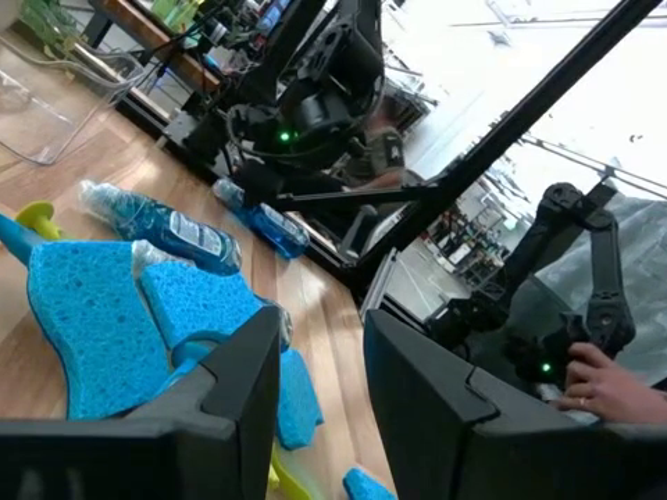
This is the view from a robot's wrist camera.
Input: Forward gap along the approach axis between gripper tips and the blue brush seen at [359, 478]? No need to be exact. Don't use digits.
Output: One hundred ninety-four millimetres
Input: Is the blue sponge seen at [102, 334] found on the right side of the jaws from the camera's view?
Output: No
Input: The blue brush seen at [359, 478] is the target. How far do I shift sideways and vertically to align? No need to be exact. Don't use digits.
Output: Right: forty-eight millimetres, down: two hundred fifty-two millimetres
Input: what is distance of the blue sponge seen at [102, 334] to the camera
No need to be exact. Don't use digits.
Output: Two hundred sixty-one millimetres
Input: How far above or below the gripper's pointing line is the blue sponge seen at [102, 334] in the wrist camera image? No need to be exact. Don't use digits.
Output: Down: seventy-eight millimetres
